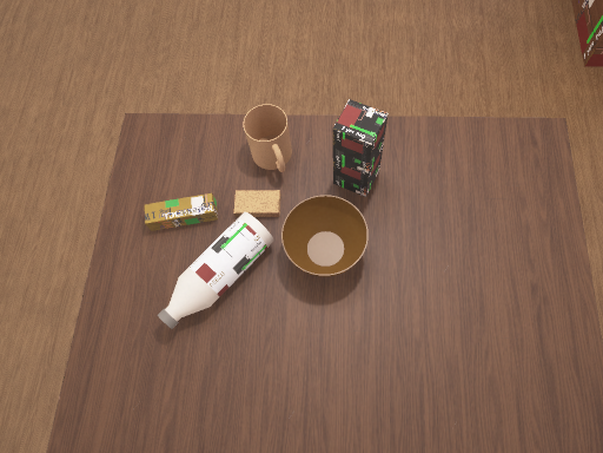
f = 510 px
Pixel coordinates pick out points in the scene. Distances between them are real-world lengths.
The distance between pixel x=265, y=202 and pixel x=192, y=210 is 117 mm.
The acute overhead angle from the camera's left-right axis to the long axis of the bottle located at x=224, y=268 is 48 deg.
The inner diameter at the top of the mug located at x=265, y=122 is 67 mm.
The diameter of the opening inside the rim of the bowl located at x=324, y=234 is 124 mm.
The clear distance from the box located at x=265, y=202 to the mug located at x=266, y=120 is 29 mm.
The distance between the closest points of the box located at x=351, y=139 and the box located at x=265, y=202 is 90 mm.
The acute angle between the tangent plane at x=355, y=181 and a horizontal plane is 90 deg.
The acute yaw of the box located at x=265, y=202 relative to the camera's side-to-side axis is 1 deg.
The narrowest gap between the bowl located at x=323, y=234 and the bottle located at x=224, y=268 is 22 mm.
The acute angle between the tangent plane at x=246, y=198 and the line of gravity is 90 deg.
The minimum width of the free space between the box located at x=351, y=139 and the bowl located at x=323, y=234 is 47 mm.
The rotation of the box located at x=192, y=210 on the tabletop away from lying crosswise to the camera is 9 deg.
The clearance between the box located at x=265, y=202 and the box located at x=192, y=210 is 29 mm.
